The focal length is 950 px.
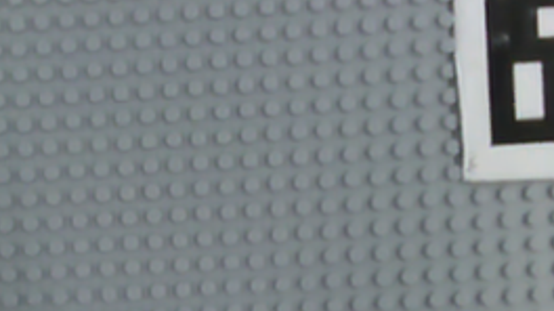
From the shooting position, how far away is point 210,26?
1.011ft

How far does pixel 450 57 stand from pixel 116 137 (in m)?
0.11

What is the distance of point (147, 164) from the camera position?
11.84 inches

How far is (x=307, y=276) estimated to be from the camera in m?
0.30

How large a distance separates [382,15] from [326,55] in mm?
22

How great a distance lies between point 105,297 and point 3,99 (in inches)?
2.80

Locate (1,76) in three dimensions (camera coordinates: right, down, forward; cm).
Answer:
(-8.8, -2.6, 29.9)

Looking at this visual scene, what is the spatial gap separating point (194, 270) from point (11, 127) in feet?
0.24

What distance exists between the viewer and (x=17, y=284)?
0.29 metres

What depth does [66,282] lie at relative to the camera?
295 mm

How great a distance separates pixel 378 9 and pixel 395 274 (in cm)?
8.4

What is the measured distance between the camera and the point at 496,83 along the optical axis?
314mm

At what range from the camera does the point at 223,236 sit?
11.86 inches

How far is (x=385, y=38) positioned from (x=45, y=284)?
0.439 ft

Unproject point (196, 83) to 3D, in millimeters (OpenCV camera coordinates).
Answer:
(-26, -23, 304)

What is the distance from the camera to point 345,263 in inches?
12.02

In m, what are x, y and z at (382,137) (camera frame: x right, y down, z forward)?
(0.033, -0.005, 0.311)

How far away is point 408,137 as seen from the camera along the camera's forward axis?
12.26 inches
